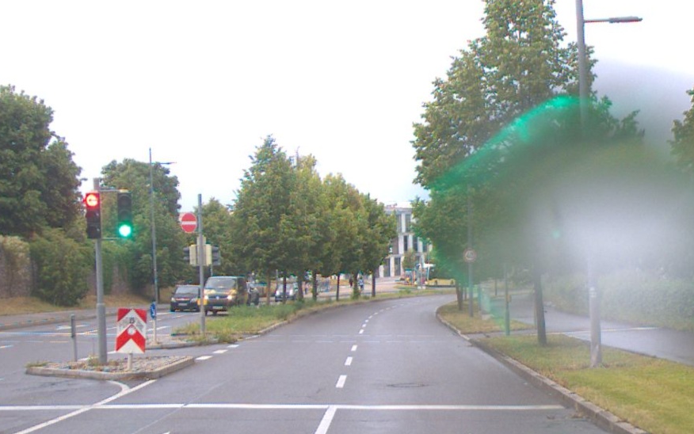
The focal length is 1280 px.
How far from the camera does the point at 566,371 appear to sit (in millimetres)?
20637

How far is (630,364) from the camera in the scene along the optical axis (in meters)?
21.5

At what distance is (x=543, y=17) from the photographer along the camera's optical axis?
1199 inches

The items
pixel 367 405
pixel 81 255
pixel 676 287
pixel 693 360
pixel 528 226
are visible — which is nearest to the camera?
pixel 367 405

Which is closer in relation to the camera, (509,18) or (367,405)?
(367,405)

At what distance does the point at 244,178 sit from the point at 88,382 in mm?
42174

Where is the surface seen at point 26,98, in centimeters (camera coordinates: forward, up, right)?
(7921, 671, -1909)

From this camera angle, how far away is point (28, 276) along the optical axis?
2822 inches

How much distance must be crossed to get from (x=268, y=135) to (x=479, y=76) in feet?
106

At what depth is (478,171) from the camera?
30.8 m

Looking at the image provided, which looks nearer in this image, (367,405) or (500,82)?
(367,405)

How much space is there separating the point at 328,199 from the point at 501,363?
50848 mm

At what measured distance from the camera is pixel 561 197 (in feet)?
94.2

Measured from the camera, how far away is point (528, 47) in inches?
1177

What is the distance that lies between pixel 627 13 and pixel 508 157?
10.3 m

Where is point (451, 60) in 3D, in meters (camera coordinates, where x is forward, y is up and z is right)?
(31.89, 3.70, 2.60)

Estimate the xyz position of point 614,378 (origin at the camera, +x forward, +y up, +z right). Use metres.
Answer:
(17.89, -2.20, 3.80)

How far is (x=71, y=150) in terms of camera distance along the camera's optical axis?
8094 centimetres

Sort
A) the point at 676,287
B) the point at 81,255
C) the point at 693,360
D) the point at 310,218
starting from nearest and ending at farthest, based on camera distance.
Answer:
1. the point at 693,360
2. the point at 676,287
3. the point at 310,218
4. the point at 81,255

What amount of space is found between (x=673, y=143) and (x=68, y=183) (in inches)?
1746

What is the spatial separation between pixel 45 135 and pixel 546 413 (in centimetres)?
6826

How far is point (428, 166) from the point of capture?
3061cm

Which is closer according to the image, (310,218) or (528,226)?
(528,226)
